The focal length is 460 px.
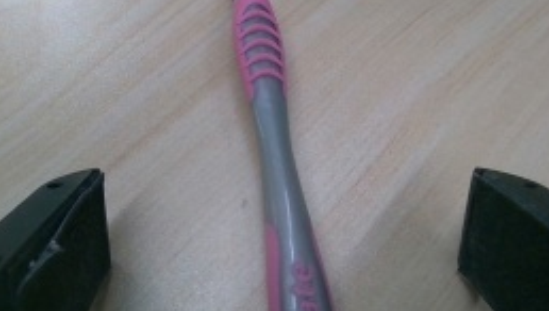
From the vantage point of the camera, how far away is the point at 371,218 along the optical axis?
0.368 feet

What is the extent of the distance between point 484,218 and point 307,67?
66mm

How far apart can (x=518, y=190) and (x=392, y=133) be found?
0.045 metres

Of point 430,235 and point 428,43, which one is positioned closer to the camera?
point 430,235

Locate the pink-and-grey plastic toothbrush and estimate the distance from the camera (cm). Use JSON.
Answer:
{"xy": [290, 241], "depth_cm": 10.0}

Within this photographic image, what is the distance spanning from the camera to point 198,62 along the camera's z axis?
0.132 metres

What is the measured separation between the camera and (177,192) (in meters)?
0.111

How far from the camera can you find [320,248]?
0.352ft

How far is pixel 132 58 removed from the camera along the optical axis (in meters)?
0.131

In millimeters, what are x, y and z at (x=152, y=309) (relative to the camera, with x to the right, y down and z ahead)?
(-26, 33, 97)

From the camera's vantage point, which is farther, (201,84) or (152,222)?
(201,84)

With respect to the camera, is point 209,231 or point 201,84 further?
point 201,84

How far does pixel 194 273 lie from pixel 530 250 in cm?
6.5

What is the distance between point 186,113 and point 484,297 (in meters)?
0.082

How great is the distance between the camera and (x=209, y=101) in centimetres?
12.5

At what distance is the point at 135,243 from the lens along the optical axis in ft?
0.341

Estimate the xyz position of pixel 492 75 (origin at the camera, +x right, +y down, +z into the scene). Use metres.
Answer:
(0.062, -0.023, 0.137)

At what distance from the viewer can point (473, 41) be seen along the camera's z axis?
0.470 feet
